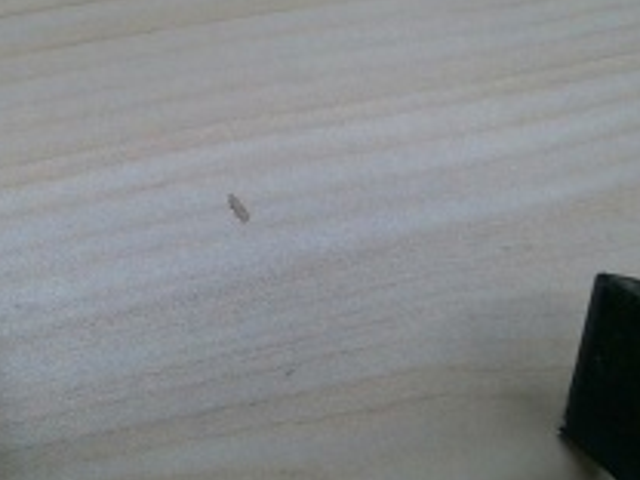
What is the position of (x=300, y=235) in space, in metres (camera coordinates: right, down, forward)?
(-0.004, -0.001, 0.112)

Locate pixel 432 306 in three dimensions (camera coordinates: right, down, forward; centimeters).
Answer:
(1.7, 1.1, 11.0)

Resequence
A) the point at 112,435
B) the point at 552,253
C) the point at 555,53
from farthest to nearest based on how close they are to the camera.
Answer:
the point at 555,53, the point at 552,253, the point at 112,435

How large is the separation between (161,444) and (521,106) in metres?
0.089

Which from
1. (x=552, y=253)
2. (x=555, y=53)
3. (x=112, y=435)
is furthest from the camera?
(x=555, y=53)

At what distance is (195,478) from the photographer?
3.60 inches

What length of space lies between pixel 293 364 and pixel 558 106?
71 millimetres

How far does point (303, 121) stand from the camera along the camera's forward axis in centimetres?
12.4

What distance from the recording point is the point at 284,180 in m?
0.117

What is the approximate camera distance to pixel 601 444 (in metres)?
0.095

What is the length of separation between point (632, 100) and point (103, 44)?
10.0 cm

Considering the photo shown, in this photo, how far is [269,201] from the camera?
0.115m

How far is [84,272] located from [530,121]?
84 millimetres

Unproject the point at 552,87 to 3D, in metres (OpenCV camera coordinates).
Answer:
(0.042, -0.028, 0.136)

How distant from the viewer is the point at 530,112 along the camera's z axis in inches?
5.20

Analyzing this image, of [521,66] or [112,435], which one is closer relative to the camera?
[112,435]

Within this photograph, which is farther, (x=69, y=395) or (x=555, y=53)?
(x=555, y=53)

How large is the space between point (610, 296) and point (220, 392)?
0.052 m

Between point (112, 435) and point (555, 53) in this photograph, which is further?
point (555, 53)

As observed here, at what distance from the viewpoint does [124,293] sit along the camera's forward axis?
0.102 meters

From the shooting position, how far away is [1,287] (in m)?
0.099

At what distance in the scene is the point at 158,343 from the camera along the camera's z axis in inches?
3.92

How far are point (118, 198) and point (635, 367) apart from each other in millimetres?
77
